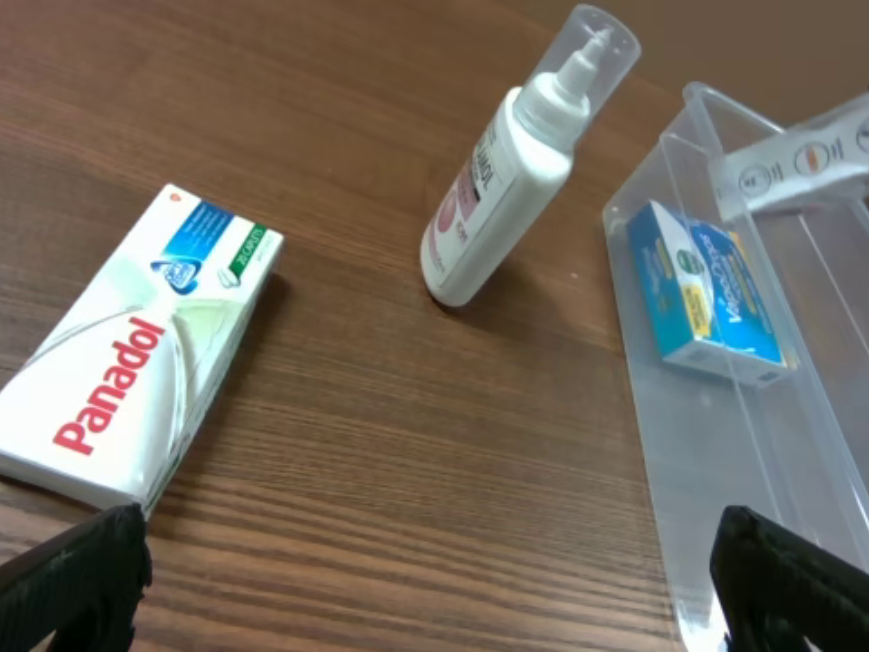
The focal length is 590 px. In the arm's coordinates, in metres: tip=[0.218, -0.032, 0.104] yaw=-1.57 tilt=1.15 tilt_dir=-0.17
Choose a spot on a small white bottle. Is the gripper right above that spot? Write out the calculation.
Small white bottle: at (515, 172)
Where the gripper would land: below the image
Offset right in the image ≈ 0.047 m
Offset up in the image ≈ 0.160 m
Image right, in the arm's axes = (cos(yaw), sin(yaw)) = (cos(-1.57), sin(-1.57)) = (0.001, -1.000)
Image up, in the arm's axes = (-sin(yaw), cos(yaw)) = (1.000, 0.001)
Move = offset right × image right + offset up × image up = 0.047 × (0.001, -1.000) + 0.160 × (1.000, 0.001) = (0.160, -0.047) m
Goal = tip + move = (0.218, -0.032) + (0.160, -0.047) = (0.378, -0.079) m
Distance to move = √(0.160² + (-0.047)²) = 0.167 m
Lined up (within 0.02 m)? 0.167 ≥ 0.02, so no
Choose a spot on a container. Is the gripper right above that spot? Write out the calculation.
Container: at (777, 442)
Where the gripper would land: below the image
Offset right in the image ≈ 0.168 m
Offset up in the image ≈ 0.074 m
Image right, in the arm's axes = (cos(yaw), sin(yaw)) = (cos(-1.57), sin(-1.57)) = (0.001, -1.000)
Image up, in the arm's axes = (-sin(yaw), cos(yaw)) = (1.000, 0.001)
Move = offset right × image right + offset up × image up = 0.168 × (0.001, -1.000) + 0.074 × (1.000, 0.001) = (0.074, -0.168) m
Goal = tip + move = (0.218, -0.032) + (0.074, -0.168) = (0.292, -0.200) m
Distance to move = √(0.074² + (-0.168)²) = 0.184 m
Lined up (within 0.02 m)? 0.184 ≥ 0.02, so no
